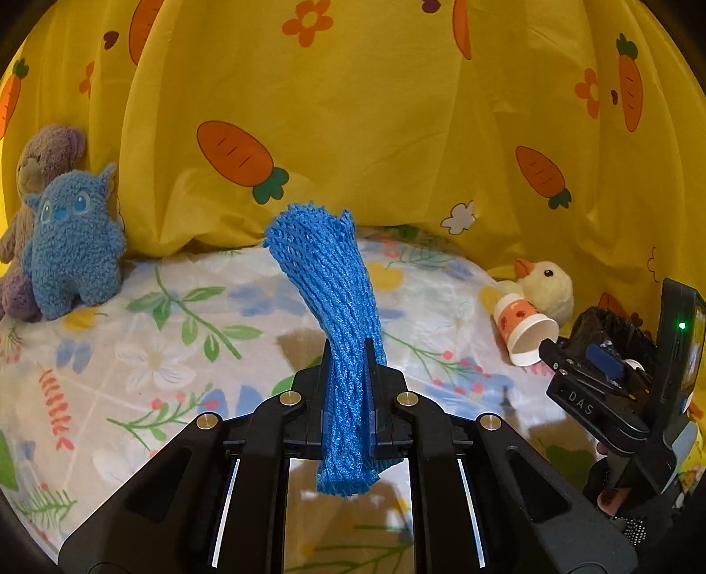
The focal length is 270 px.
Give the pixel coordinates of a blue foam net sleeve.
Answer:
[326, 274]

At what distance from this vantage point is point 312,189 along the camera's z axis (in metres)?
0.374

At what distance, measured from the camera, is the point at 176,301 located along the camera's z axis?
0.289 metres

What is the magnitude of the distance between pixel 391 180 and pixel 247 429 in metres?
0.344

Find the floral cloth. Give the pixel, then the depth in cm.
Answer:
(184,354), 23.9 cm

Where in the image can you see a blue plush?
(73, 256)

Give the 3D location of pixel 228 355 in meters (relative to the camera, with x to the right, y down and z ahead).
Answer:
(-0.127, 0.071, 0.251)

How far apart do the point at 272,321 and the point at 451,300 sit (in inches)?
9.39

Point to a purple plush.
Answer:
(47, 154)

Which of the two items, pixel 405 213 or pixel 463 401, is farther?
pixel 405 213

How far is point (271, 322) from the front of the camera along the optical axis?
11.78 inches

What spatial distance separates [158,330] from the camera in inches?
9.90

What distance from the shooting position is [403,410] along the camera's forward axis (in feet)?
0.240

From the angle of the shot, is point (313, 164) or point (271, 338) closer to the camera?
point (271, 338)

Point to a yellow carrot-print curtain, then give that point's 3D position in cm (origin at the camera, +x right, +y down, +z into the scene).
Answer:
(353, 110), at (0.1, -21.8, 28.3)

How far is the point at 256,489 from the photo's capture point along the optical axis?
0.044 metres

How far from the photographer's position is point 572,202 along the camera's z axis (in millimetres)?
395

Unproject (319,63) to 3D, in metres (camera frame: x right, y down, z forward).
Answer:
(-0.041, -0.286, 0.256)

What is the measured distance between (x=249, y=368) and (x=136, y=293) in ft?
0.697

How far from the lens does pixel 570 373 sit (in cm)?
13.0

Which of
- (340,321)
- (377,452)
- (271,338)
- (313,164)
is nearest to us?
(377,452)

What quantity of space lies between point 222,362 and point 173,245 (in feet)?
0.644
